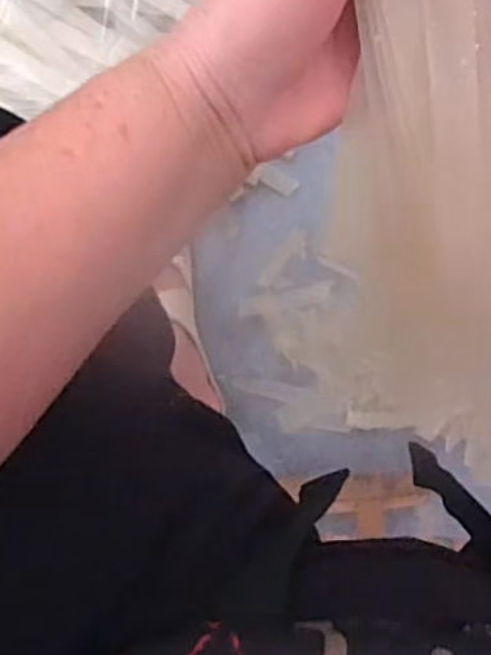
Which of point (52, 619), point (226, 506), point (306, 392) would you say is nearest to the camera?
point (52, 619)

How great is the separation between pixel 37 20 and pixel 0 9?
3.0cm

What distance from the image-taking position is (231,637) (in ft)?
0.783

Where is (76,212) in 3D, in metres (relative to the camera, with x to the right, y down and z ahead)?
(-0.051, -0.037, 0.237)

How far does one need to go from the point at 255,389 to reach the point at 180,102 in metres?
0.492

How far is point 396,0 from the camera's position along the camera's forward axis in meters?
0.235

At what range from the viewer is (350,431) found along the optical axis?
69.6cm

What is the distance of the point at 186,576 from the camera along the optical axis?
0.359 metres

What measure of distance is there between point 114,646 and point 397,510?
1.230ft

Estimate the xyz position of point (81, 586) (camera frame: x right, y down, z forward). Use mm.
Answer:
(-68, 111, 343)

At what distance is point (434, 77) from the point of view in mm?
248

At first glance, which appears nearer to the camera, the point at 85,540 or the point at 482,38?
the point at 482,38

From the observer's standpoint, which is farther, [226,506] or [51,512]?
[226,506]

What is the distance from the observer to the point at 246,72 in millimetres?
236

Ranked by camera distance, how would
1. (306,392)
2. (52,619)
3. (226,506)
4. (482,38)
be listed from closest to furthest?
(482,38) → (52,619) → (226,506) → (306,392)

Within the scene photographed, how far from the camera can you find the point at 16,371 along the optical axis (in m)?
0.251

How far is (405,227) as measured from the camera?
29.6cm

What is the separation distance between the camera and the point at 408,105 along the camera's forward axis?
25.7cm

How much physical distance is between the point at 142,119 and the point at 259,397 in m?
0.494

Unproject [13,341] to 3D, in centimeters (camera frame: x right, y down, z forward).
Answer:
(-7.0, 0.3, 24.1)

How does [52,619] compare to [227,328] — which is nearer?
[52,619]

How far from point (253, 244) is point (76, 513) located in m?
0.393

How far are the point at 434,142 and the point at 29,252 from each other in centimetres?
14.5
